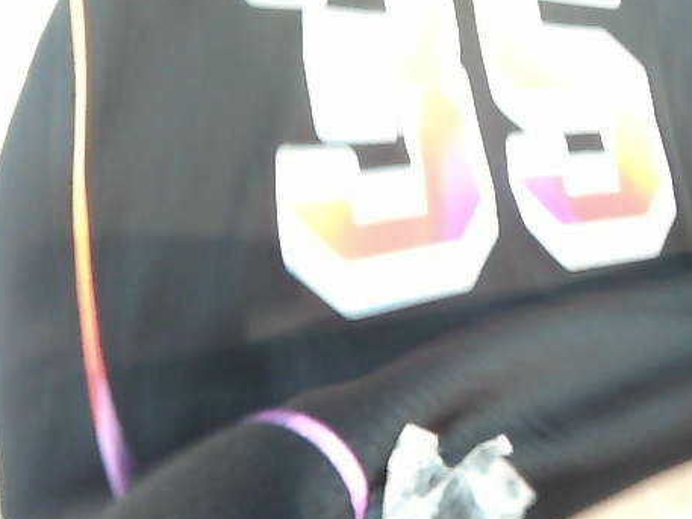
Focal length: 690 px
Depth estimate for pixel x=474, y=202, please.
A. 0.517 m B. 0.874 m C. 0.306 m D. 0.181 m
=> C
What's the depth of pixel x=350, y=43 in this frame?
A. 0.288 m B. 0.136 m C. 0.610 m D. 1.292 m
=> A
Between pixel x=465, y=87 and pixel x=362, y=149, how far is it?
A. 0.145 m B. 0.044 m C. 0.066 m D. 0.097 m
=> C
In this picture, how far from the camera is pixel x=367, y=142?
A. 0.286 m B. 0.524 m C. 0.960 m
=> A
Compared with pixel x=362, y=149, is pixel x=53, y=109 farther from the camera?
A. No B. Yes
=> A
